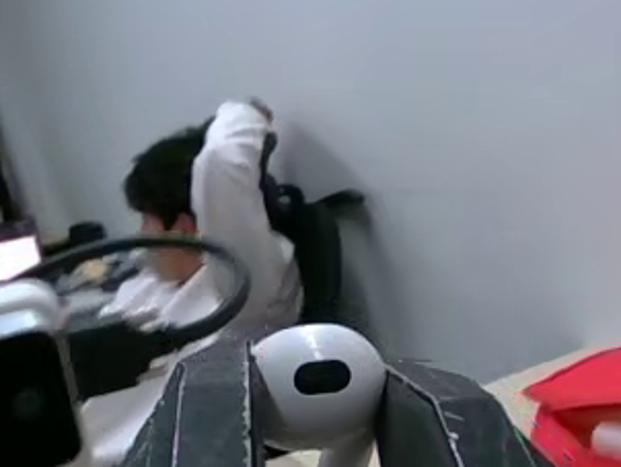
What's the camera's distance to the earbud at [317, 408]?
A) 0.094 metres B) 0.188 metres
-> A
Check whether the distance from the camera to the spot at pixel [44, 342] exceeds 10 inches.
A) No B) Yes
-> A
